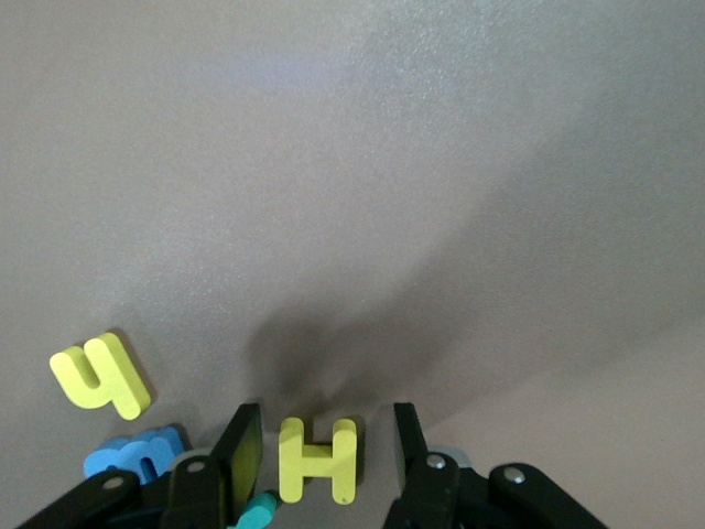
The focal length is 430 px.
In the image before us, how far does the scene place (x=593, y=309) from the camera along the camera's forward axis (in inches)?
6.17

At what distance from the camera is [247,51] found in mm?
142

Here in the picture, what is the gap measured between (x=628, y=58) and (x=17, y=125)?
21.0 cm

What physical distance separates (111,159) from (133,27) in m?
0.04

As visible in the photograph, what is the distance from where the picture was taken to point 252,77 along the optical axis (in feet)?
0.47

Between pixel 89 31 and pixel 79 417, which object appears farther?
pixel 79 417

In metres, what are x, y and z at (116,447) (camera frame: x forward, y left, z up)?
(0.161, 0.091, -0.069)

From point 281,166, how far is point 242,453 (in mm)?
95

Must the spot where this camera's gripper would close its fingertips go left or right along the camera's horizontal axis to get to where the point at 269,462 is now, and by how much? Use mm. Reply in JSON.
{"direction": "left", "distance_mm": 23}

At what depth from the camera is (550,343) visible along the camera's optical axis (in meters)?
0.16

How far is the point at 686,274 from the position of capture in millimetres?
154

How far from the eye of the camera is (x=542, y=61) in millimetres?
142

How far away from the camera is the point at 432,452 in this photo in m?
0.12

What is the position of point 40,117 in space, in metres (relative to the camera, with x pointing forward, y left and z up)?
(0.146, 0.109, 0.052)

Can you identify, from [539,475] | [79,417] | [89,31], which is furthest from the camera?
[79,417]

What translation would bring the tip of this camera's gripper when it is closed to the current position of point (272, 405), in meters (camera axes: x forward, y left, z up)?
(0.001, 0.021, 0.006)

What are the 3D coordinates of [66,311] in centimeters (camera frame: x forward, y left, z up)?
(15.9, 10.8, -1.7)

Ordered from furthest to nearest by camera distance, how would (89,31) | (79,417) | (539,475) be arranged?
(79,417)
(89,31)
(539,475)

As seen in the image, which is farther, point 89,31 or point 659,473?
point 659,473

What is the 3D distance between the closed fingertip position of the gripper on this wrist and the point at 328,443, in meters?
0.01

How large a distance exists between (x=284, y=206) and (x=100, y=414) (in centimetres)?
11.1

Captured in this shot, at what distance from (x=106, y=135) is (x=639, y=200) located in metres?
0.19

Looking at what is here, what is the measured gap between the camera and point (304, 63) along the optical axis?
14.3cm

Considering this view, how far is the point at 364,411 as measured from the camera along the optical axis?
0.17m

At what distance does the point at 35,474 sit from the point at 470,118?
21.8 cm

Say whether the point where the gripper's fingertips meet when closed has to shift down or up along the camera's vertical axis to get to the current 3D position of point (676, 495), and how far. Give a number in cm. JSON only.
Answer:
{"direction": "down", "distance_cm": 3.3}
